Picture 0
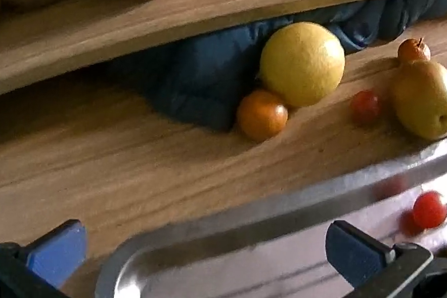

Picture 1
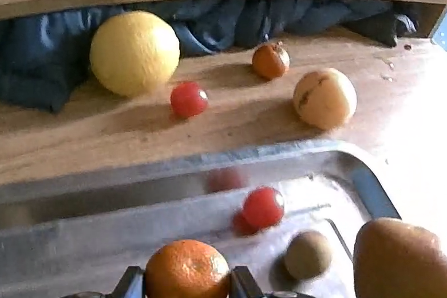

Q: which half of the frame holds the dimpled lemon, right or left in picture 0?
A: right
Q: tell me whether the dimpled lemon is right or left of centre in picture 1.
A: left
